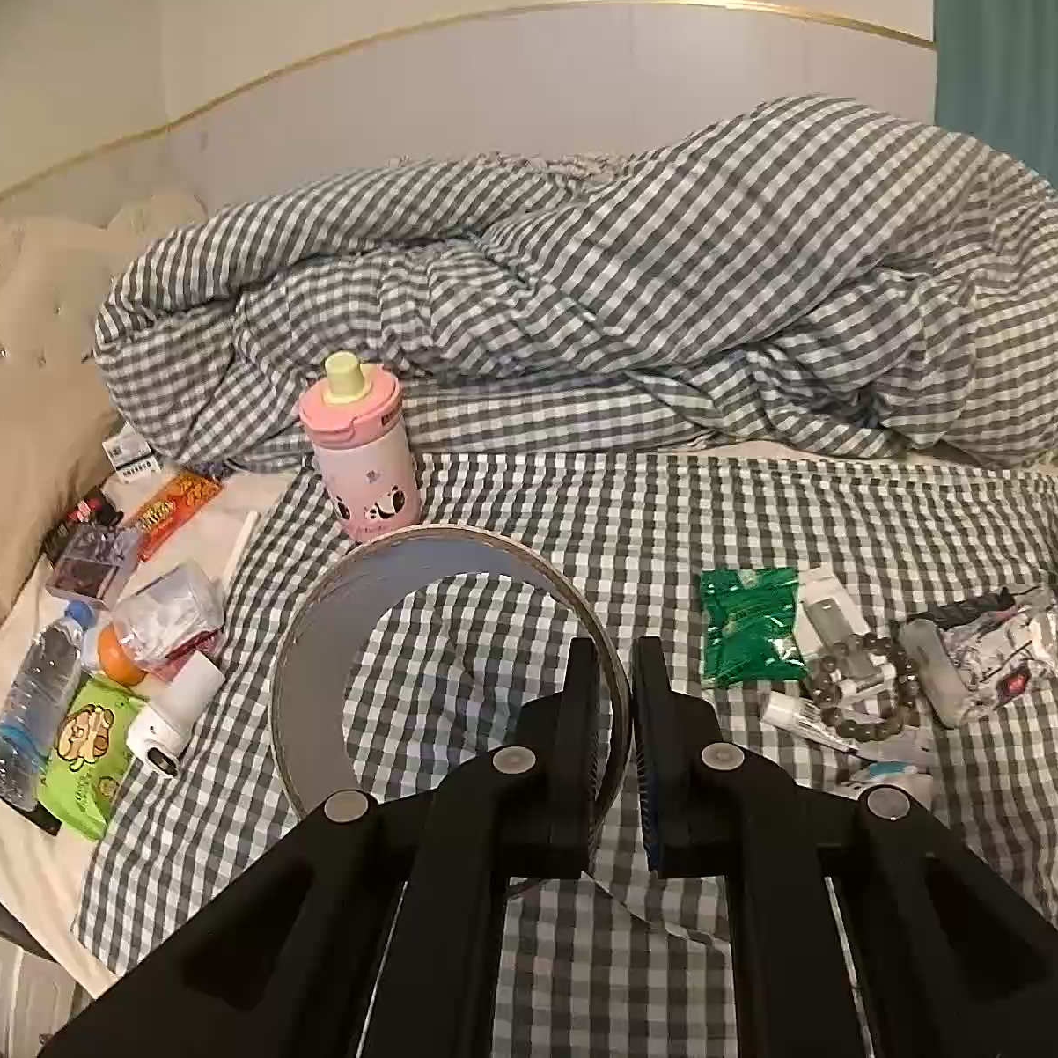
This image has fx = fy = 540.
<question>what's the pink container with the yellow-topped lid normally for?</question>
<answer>carrying and drinking liquids</answer>
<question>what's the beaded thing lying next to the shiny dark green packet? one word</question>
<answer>bracelet</answer>
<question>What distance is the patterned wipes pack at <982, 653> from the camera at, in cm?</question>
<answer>I'd estimate 28.0 cm.</answer>
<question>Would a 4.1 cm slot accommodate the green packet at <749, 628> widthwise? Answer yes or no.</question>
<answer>no</answer>
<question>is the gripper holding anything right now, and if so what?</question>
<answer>It's holding a large grey ring by its edge.</answer>
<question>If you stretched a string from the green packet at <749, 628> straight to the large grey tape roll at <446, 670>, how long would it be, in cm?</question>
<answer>My estimate is 20.2 cm.</answer>
